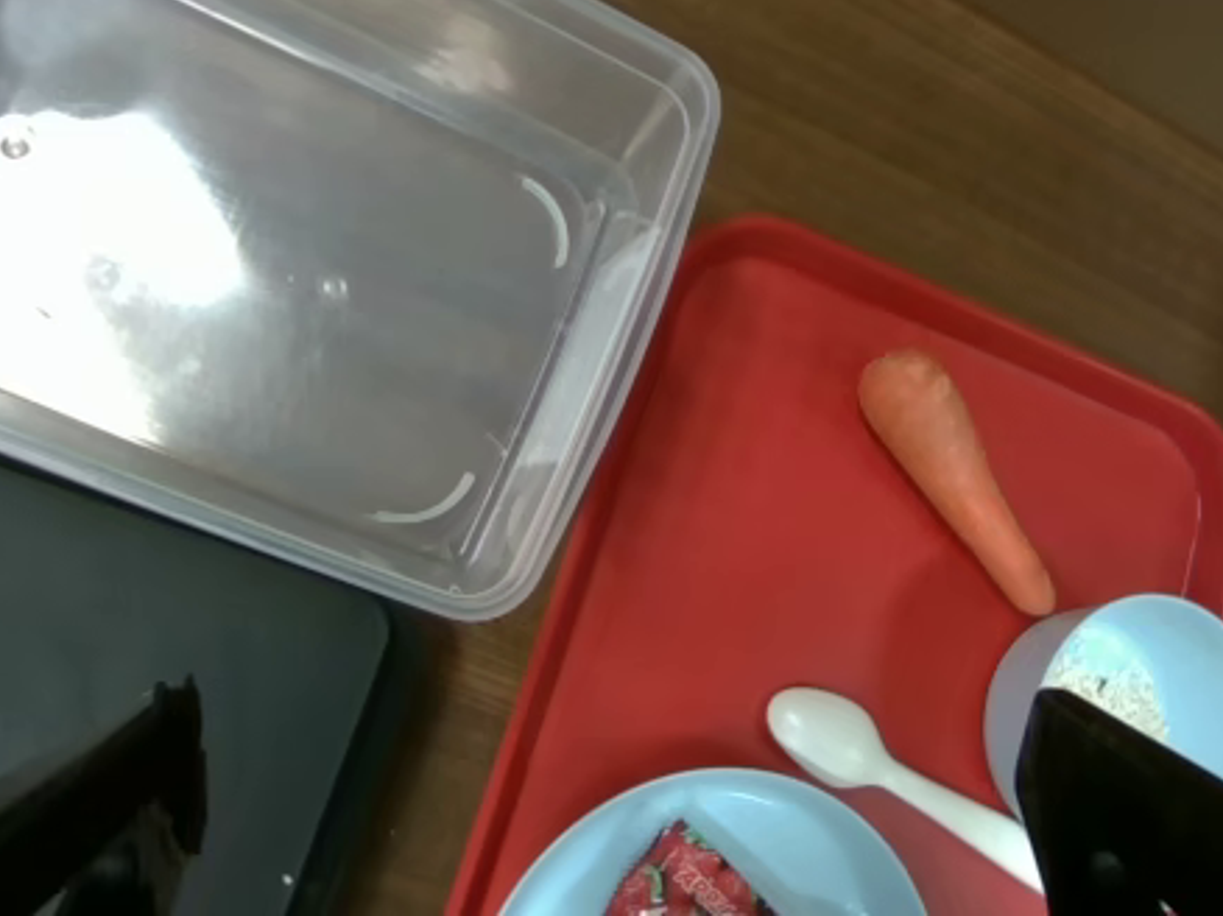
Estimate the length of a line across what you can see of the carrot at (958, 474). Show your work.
True size: about 13.2 cm
Edges: (881, 357), (1049, 611)
Size in pixels = sqrt((1049 - 881)^2 + (611 - 357)^2) = 305 px
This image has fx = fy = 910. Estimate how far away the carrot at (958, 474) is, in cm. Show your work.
Distance from the camera = focal length * true size / size in pixels = 910 * 13.2 / 305 = 39.4 cm
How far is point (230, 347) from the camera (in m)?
0.331
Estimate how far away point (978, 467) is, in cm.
36.9
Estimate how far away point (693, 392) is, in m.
0.374
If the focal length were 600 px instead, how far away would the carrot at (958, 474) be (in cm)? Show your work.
Distance from the camera = focal length * true size / size in pixels = 600 * 13.2 / 305 = 26.0 cm
